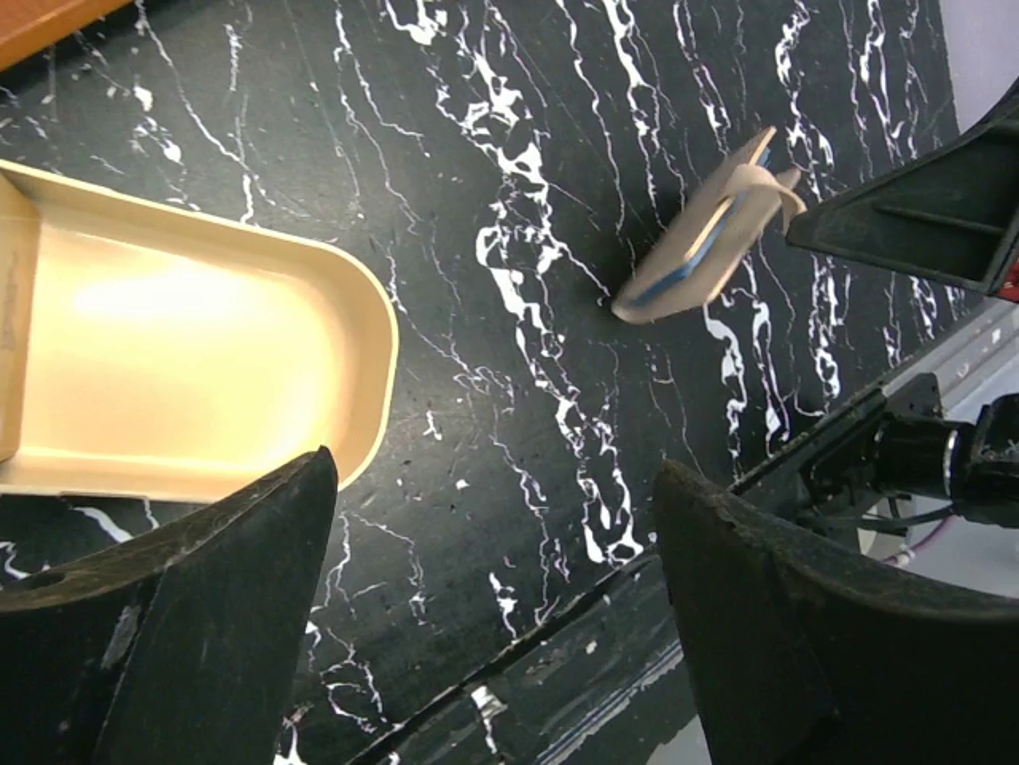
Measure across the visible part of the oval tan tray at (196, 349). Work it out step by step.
Real size ≈ 10.1 cm
Edge pixels: (188, 499), (200, 216)
Size in the image = √((200 - 188)² + (499 - 216)²) = 283 px
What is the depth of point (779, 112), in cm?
44.2
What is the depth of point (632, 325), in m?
0.377
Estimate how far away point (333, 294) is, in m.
0.270
